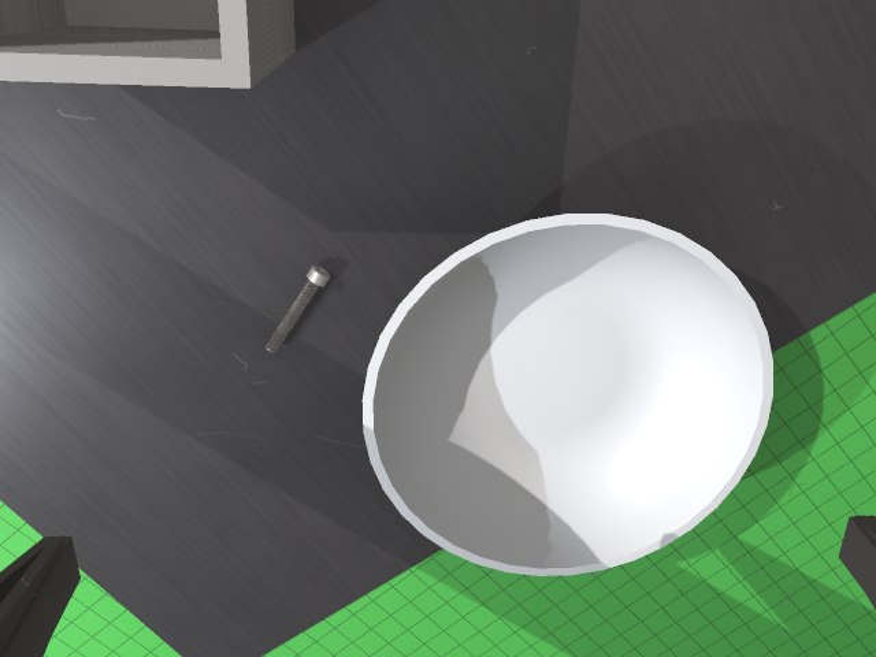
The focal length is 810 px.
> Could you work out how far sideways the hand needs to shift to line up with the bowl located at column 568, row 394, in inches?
It's 1.8 in to the right.
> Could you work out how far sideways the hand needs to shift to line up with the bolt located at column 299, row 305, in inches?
It's 1.5 in to the left.
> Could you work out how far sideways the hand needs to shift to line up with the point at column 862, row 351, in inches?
It's 5.7 in to the right.
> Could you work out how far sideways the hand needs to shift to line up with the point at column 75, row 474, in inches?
It's 4.6 in to the left.
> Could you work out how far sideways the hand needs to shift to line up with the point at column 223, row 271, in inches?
It's 2.4 in to the left.
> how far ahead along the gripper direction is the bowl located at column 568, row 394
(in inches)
It's 5.7 in.
